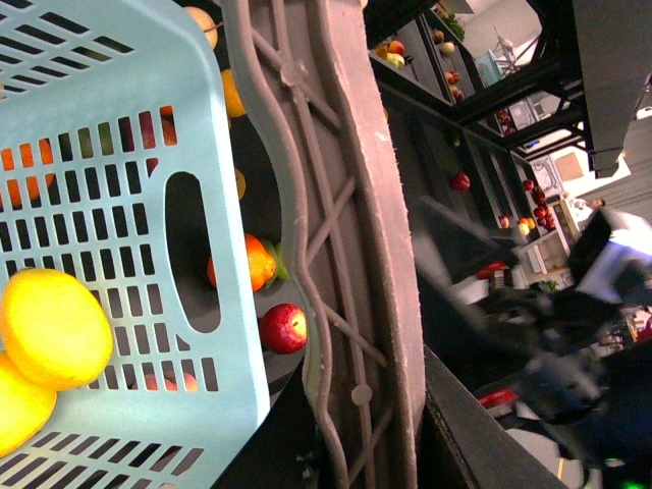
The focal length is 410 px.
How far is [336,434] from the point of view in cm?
6.3

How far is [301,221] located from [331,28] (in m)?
0.031

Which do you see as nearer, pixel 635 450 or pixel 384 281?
pixel 384 281

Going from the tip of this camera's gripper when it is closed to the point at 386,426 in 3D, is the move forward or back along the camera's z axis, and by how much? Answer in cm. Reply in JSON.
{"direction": "back", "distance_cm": 3.6}

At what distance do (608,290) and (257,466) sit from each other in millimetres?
205

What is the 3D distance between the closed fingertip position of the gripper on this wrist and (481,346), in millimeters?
115

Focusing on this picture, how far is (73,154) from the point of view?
0.254 metres

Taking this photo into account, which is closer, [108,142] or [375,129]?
[375,129]

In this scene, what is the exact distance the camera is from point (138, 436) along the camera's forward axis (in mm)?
251

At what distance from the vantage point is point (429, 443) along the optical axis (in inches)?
2.77

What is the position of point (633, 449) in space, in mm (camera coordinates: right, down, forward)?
(176, 115, 231)

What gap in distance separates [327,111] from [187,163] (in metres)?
0.198

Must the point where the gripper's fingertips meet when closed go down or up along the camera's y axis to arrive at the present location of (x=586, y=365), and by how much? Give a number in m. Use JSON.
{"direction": "down", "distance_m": 0.043}

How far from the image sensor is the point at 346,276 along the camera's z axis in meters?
0.062

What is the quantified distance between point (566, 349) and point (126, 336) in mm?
262

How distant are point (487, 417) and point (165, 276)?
0.228 m

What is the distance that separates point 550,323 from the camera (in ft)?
0.687

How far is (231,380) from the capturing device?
245 mm

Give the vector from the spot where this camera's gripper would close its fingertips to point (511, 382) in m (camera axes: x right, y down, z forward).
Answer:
(0.080, 0.042, 0.090)

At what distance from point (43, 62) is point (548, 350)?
0.984ft

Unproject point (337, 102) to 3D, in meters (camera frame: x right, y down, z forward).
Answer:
(0.002, -0.023, 0.062)

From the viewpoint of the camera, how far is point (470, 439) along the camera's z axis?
6.3cm

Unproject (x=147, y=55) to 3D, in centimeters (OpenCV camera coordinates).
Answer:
(-9.6, -10.4, 21.6)

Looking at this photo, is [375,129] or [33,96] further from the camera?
[33,96]

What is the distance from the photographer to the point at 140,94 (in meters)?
0.233
